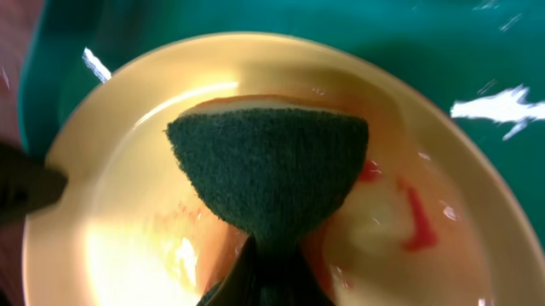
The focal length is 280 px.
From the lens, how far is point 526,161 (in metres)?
0.081

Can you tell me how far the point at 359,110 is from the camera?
9.2 cm

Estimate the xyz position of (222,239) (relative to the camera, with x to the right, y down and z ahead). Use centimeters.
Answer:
(-1.9, 3.5, 11.0)

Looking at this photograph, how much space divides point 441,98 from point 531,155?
0.096ft

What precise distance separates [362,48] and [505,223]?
0.068 metres

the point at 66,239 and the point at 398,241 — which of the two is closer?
the point at 398,241

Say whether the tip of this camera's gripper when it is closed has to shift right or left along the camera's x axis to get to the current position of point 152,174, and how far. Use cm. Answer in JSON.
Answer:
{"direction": "left", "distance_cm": 4.9}

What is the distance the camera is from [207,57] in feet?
0.321

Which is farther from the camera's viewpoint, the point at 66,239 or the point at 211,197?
the point at 66,239

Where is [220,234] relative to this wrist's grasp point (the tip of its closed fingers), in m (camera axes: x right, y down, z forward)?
(-0.020, -0.002, 0.016)

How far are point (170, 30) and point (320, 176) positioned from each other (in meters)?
0.099

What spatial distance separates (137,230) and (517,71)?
0.149m

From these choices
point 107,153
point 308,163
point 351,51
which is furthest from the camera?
point 107,153

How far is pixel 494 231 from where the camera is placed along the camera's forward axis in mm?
78

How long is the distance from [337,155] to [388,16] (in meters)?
0.052

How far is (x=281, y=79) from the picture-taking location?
0.098 meters

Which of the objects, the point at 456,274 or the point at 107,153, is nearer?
the point at 456,274

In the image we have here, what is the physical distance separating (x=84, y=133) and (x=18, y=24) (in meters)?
0.109

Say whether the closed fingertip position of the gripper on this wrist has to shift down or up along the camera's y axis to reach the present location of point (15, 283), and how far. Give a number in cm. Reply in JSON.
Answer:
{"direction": "down", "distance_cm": 6.1}

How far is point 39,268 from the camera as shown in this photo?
122 mm

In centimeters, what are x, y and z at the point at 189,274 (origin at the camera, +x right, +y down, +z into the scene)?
(-3.4, 5.2, 11.7)

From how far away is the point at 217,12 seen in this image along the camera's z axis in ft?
0.373

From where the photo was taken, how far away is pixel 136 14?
0.428 ft

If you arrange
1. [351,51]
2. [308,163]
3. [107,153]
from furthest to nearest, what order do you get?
[107,153] → [351,51] → [308,163]

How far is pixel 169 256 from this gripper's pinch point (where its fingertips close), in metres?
0.052

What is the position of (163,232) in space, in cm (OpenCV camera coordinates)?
(-4.6, 3.5, 11.9)

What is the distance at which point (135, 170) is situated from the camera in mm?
117
